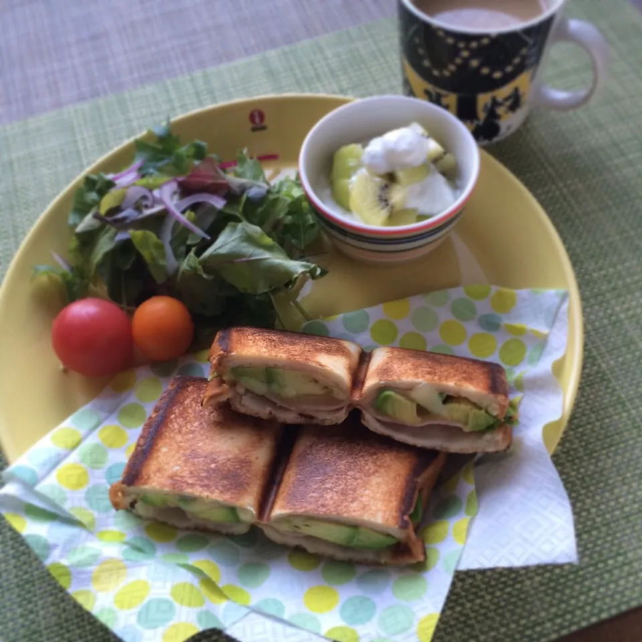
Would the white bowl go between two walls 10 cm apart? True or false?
true
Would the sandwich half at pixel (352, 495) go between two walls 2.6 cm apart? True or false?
false
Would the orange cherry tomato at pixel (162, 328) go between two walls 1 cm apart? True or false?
false
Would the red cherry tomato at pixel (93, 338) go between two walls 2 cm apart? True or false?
false
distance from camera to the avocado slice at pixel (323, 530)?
36.2 cm
